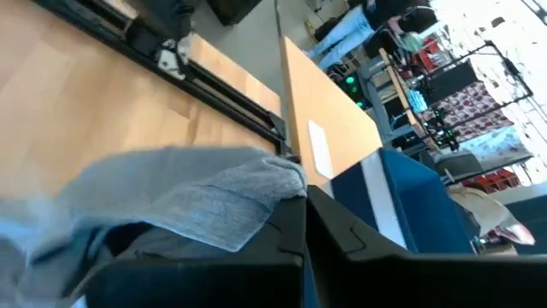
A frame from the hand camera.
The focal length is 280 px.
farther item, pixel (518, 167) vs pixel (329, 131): pixel (518, 167)
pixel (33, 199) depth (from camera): 11.6 inches
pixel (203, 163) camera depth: 5.0 inches
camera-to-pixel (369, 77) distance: 141.7 inches
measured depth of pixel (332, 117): 39.6 inches
